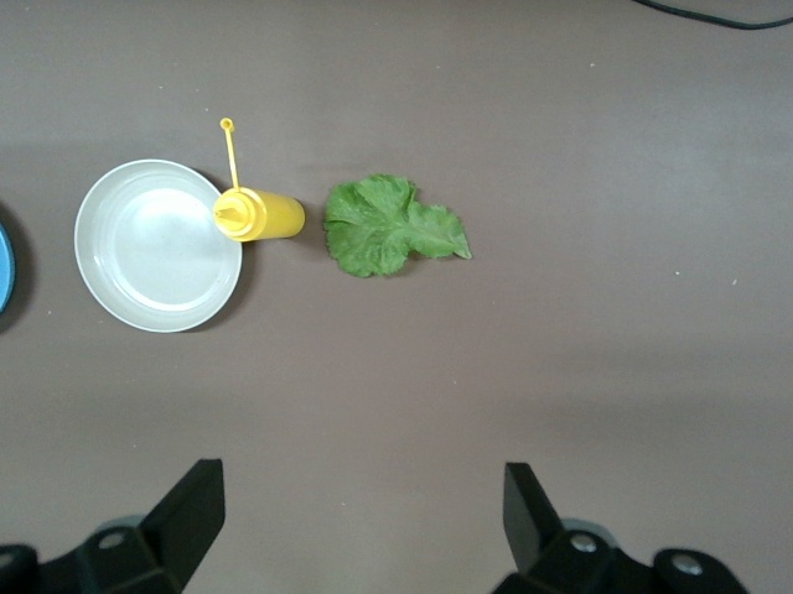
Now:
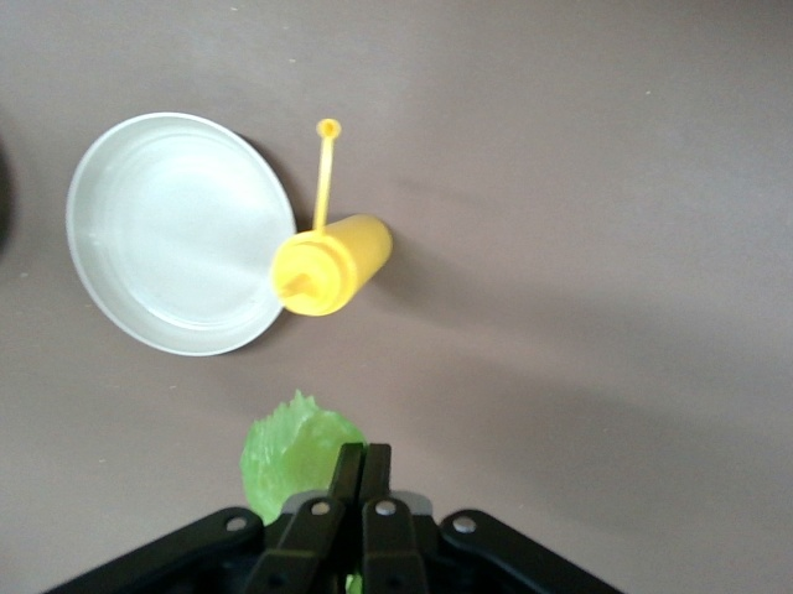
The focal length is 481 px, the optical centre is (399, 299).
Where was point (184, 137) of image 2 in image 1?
[145, 178]
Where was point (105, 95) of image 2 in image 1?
[86, 166]
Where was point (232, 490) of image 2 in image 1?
[238, 438]
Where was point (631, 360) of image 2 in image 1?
[490, 246]
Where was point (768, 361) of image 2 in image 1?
[581, 219]
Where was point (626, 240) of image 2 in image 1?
[457, 164]
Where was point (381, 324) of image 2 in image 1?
[312, 271]
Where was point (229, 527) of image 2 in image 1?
on the gripper
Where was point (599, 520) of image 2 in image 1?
[512, 374]
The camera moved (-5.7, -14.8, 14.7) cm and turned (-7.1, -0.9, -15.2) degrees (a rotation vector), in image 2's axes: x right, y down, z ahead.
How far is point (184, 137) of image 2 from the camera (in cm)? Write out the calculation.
Same point in image 1: (145, 178)
Lens distortion: small
Corrected for the turn = (145, 178) rotated by (7.1, 0.9, 15.2) degrees = (193, 49)
Disparity in y = 49 - 137 = -88 px
Pixels from centre = 49 - 299 = -250 px
Depth = (focal length · move down - pixels from centre · move ahead) / disparity = (481 · (-14.8) - (-250) · 14.7) / (-88) = (-7118.8 - (-3675)) / (-88) = -3443.8 / (-88) = 39.1 cm
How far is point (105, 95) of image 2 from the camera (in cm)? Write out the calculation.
Same point in image 1: (86, 166)
Lens distortion: small
Corrected for the turn = (86, 166) rotated by (7.1, 0.9, 15.2) degrees = (136, 20)
Disparity in y = 20 - 95 = -75 px
Pixels from centre = 20 - 299 = -279 px
Depth = (focal length · move down - pixels from centre · move ahead) / disparity = (481 · (-14.8) - (-279) · 14.7) / (-75) = (-7118.8 - (-4101.3)) / (-75) = -3017.5 / (-75) = 40.2 cm
